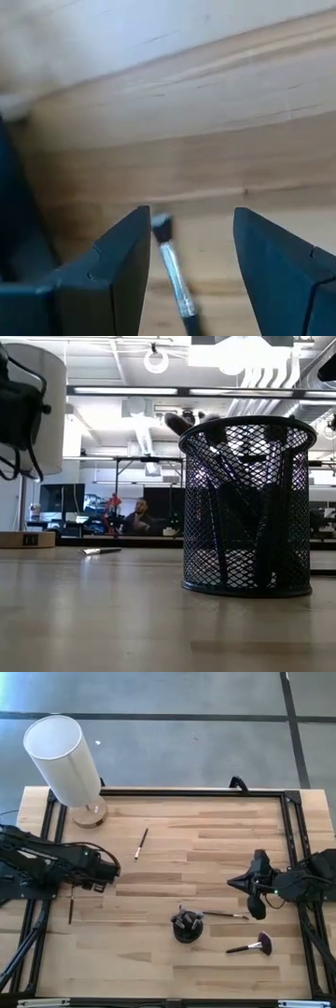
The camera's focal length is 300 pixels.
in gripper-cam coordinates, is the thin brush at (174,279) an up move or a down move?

down

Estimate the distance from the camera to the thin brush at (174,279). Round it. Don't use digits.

fourteen centimetres

